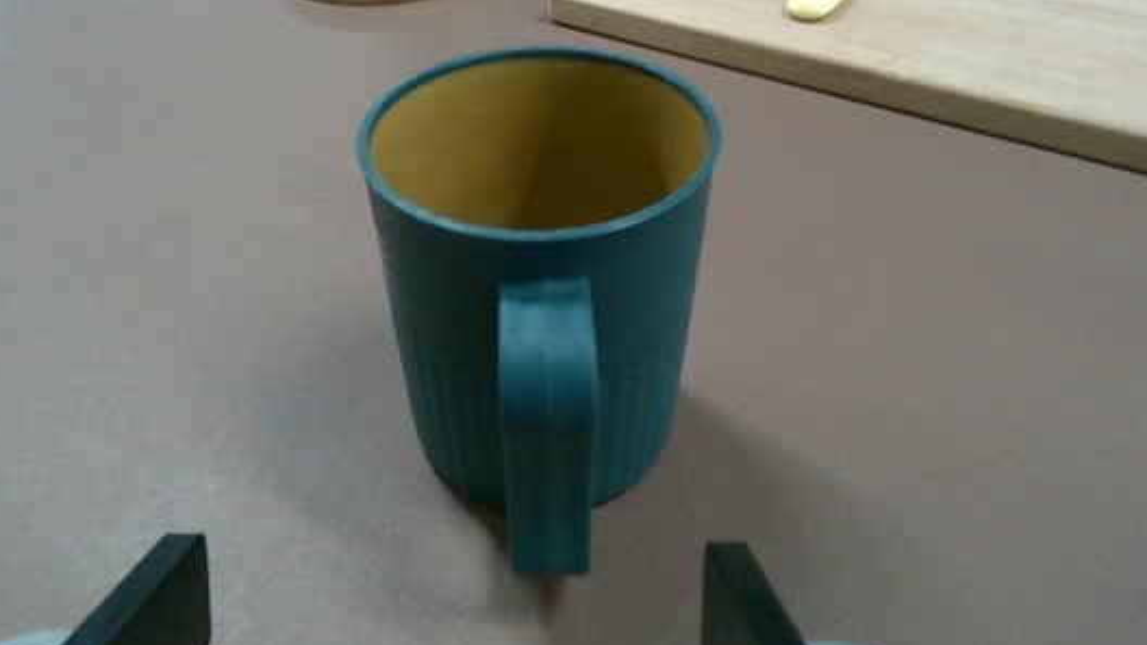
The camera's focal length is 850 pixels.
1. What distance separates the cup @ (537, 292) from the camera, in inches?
approximately 6.4 in
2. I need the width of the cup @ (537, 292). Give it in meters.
approximately 0.071 m
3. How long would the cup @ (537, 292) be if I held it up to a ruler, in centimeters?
approximately 12.0 cm
